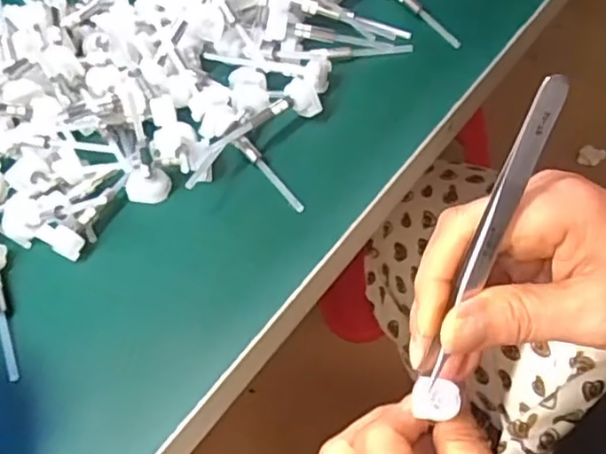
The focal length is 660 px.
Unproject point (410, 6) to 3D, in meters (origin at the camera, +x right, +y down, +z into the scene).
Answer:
(0.059, -0.121, 0.354)

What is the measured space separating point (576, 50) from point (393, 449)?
111.8 cm

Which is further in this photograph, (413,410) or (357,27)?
(357,27)

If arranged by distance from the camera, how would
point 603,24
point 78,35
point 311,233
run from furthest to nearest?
point 603,24 > point 78,35 > point 311,233

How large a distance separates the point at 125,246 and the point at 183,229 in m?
0.027

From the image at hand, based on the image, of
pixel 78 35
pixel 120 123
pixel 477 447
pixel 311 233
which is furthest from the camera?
pixel 78 35

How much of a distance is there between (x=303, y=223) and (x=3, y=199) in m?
0.145

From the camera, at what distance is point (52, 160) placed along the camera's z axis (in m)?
0.332

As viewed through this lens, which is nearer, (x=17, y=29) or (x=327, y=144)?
(x=327, y=144)

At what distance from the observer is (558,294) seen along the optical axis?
234 millimetres

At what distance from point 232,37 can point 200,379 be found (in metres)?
0.177

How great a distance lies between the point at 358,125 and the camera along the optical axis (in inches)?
12.65

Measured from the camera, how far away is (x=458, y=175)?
1.957ft

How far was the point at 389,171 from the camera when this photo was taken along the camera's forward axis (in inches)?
12.05

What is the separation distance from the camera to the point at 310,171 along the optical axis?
0.312 m

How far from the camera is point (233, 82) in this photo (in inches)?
13.32

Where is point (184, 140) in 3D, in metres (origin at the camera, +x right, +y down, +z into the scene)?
(-0.055, -0.041, 0.322)

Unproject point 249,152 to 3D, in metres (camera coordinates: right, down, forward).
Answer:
(-0.025, -0.036, 0.319)

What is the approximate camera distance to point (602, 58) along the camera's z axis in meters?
1.196

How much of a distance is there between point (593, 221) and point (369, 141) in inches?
4.72

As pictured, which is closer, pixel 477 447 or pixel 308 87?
pixel 477 447

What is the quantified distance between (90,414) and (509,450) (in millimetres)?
264

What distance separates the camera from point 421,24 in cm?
34.9
